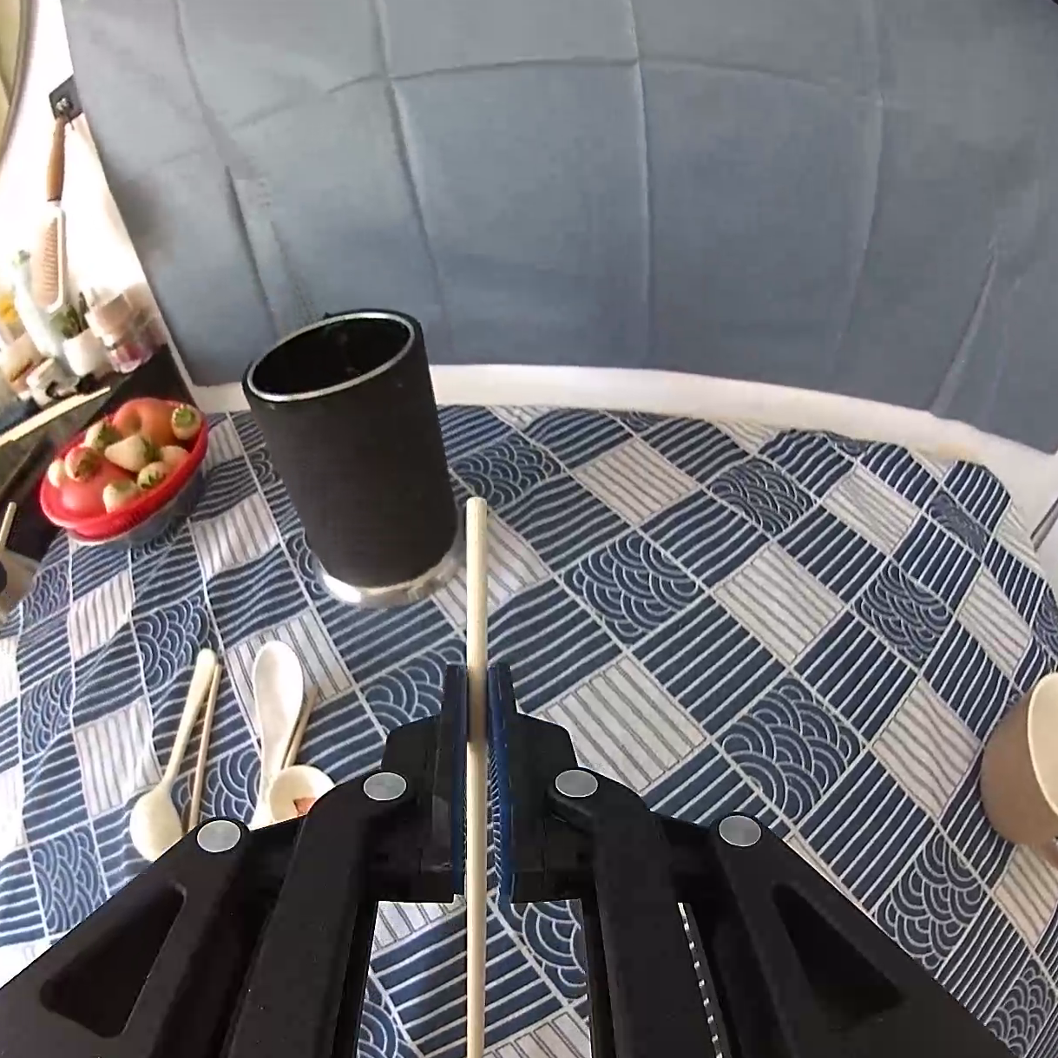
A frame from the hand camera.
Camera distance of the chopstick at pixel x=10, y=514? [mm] It's 410 millimetres away.
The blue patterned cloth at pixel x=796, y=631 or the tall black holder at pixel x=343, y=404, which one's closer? The tall black holder.
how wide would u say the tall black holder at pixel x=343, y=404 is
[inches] I'd estimate 3.8 inches.
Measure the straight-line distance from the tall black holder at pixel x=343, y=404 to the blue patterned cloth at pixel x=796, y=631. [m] Roughly 0.302 metres.
